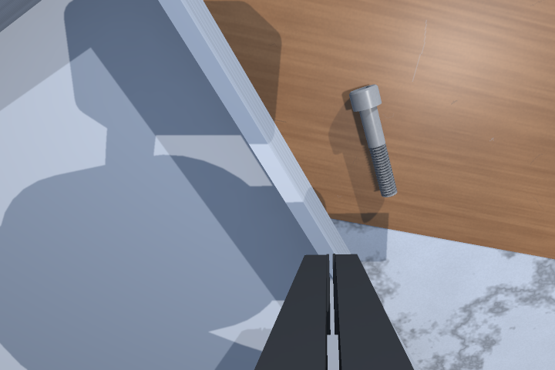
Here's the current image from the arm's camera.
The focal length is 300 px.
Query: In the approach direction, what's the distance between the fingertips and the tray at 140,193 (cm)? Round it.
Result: 3 cm from the fingertips.
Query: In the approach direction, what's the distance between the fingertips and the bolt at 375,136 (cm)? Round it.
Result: 2 cm from the fingertips.
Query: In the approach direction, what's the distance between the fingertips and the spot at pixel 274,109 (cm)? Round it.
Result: 3 cm from the fingertips.
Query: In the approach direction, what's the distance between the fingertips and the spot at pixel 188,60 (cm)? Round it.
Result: 3 cm from the fingertips.
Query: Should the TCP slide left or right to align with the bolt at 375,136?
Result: Should be right.
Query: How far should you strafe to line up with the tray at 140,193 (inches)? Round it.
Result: 3 in to the left to line up with the tray at 140,193.
